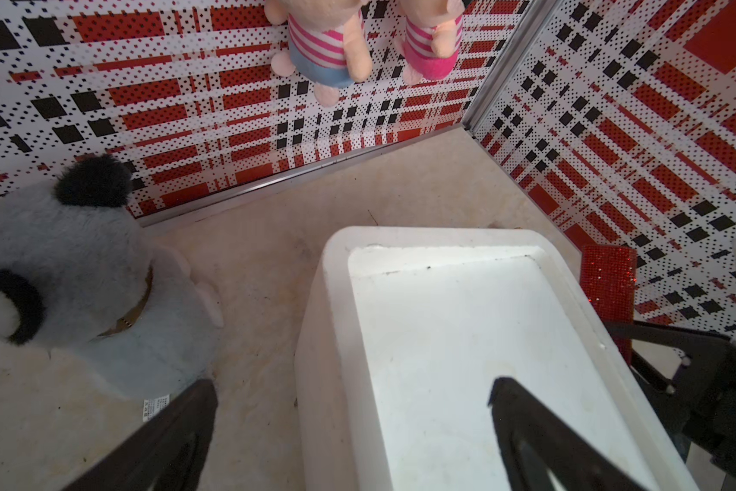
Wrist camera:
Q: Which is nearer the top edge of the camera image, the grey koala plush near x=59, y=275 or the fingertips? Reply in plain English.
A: The grey koala plush near x=59, y=275 is closer to the top edge than the fingertips.
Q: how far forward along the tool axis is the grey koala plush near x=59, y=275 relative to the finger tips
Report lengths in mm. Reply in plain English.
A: Counting only the direction the gripper points, the grey koala plush near x=59, y=275 is ahead of the jaw tips by 94 millimeters.
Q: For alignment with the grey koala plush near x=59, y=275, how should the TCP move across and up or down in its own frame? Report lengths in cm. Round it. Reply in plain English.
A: To line the gripper up with the grey koala plush near x=59, y=275 in its own frame, it should move 19 centimeters left and 2 centimeters down.
